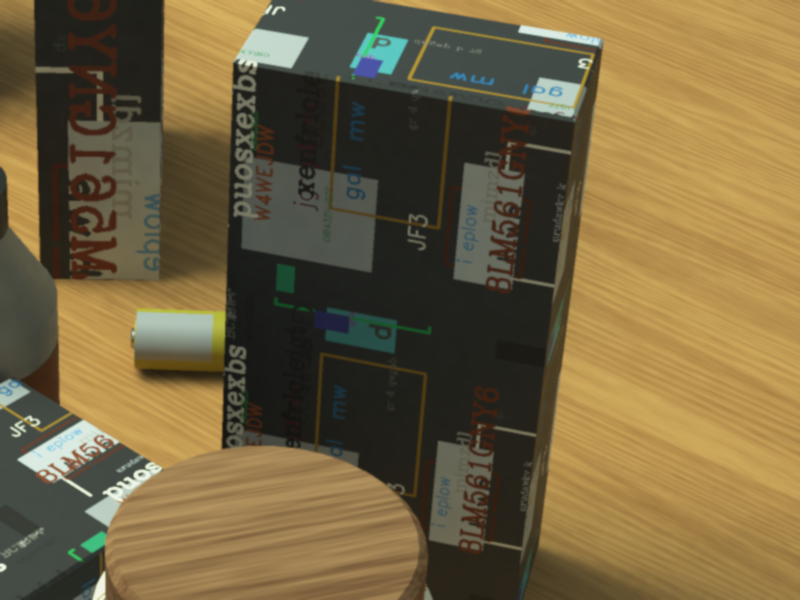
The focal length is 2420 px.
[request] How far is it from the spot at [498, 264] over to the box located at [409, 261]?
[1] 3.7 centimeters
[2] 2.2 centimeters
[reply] 2
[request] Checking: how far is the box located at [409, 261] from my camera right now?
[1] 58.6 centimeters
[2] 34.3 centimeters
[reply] 1
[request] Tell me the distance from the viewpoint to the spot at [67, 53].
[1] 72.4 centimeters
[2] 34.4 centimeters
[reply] 1
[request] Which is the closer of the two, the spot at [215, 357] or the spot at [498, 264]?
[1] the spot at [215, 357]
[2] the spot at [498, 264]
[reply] 2
